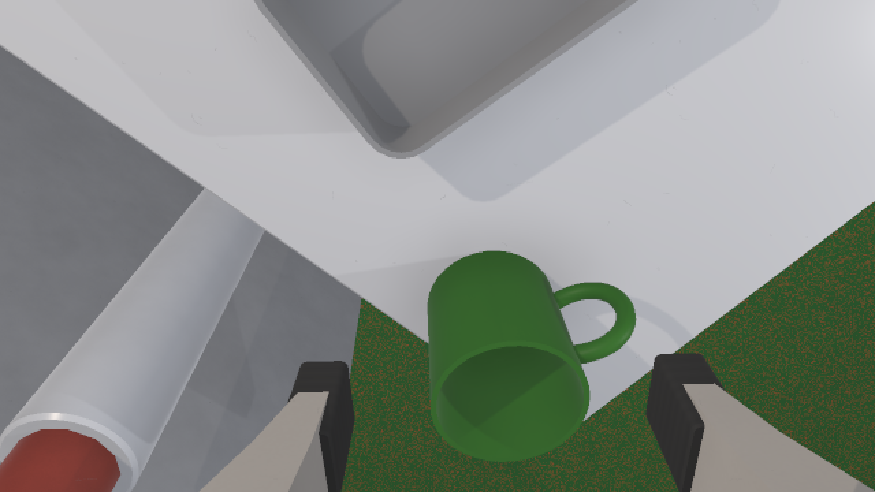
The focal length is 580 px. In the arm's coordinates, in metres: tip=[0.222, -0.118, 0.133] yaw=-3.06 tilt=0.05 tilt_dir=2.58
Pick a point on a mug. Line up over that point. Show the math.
Mug: pixel (512, 381)
Where the gripper would land: (451, 128)
Error right in the picture ≈ 0.032 m
Error up in the picture ≈ -0.151 m
Picture right, in the arm's axes = (cos(yaw), sin(yaw)) = (cos(-3.06), sin(-3.06)) = (-0.997, -0.082)
Picture up, in the arm's axes = (-sin(yaw), cos(yaw)) = (0.082, -0.997)
Move = error right · picture right + error up · picture up = 0.032 · (-0.997, -0.082) + (-0.151) · (0.082, -0.997) = (-0.044, 0.148) m
Target = tip + move = (0.222, -0.118) + (-0.044, 0.148) = (0.178, 0.030) m
Length of the move = √((-0.044)² + 0.148²) = 0.154 m
Lined up before moving (within 0.02 m)? 0.154 ≥ 0.02, so no
